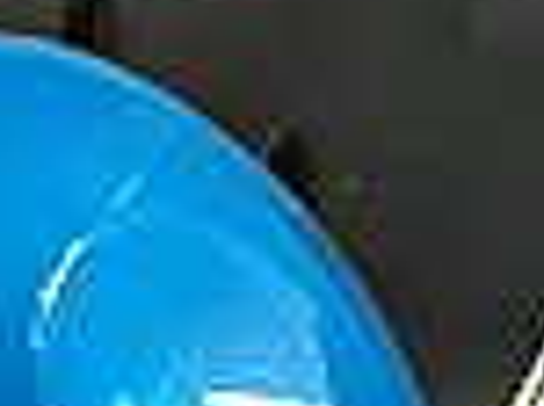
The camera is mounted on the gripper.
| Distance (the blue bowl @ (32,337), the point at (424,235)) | 258 millimetres |
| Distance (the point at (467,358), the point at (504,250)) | 67 millimetres |
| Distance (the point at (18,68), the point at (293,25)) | 348 millimetres |
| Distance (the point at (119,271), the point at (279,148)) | 264 millimetres |
